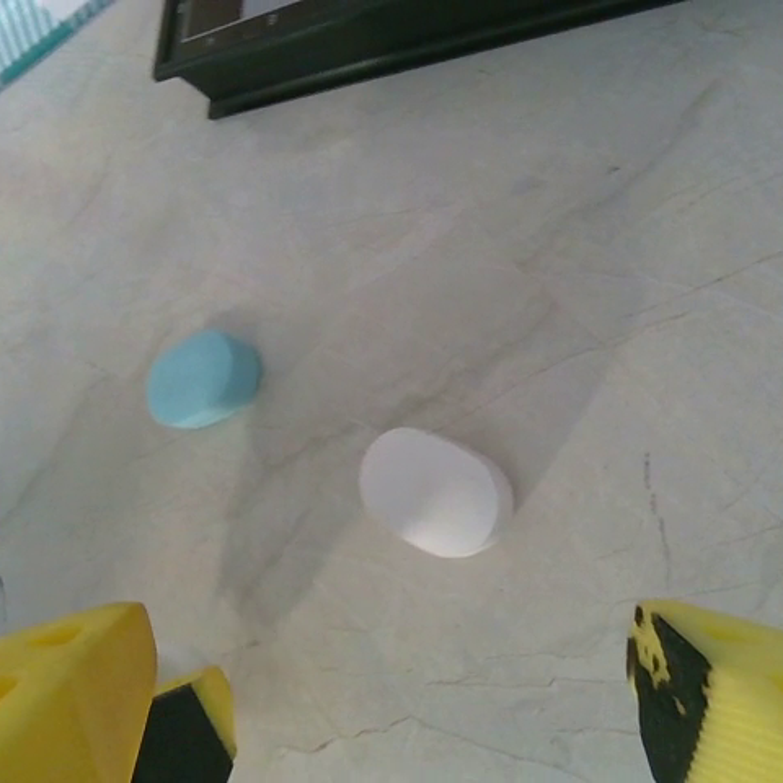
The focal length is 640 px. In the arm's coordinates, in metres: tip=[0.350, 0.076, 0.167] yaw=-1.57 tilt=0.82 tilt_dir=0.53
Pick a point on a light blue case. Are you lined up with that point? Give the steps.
Light blue case: at (201, 379)
Spot straight below the gripper: (600, 577)
Gap right in the picture: about -0.171 m
Gap up in the picture: about 0.090 m
Picture right, in the arm's axes = (cos(yaw), sin(yaw)) = (cos(-1.57), sin(-1.57)) = (0.001, -1.000)
Picture up, in the arm's axes = (-sin(yaw), cos(yaw)) = (1.000, 0.001)
Move = gap right * picture right + gap up * picture up = -0.171 * (0.001, -1.000) + 0.090 * (1.000, 0.001) = (0.090, 0.171) m
Target = tip + move = (0.350, 0.076) + (0.090, 0.171) = (0.440, 0.247) m
Length of the move = sqrt(0.090^2 + 0.171^2) = 0.193 m
Lined up (within 0.02 m)? 0.193 >= 0.02, so no
